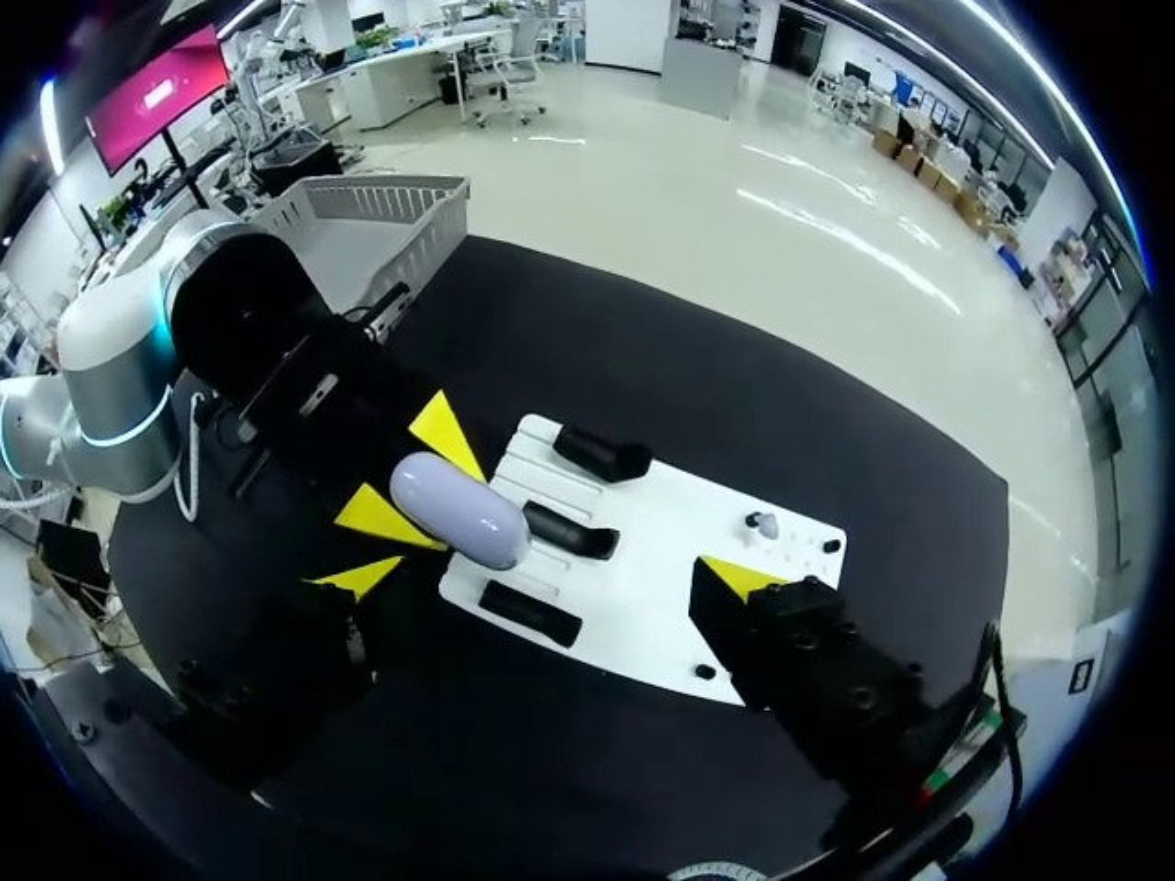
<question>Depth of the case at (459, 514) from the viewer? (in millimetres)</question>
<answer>About 112 mm from the camera.</answer>
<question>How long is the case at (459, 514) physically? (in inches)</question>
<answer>I'd guess 2.0 in.</answer>
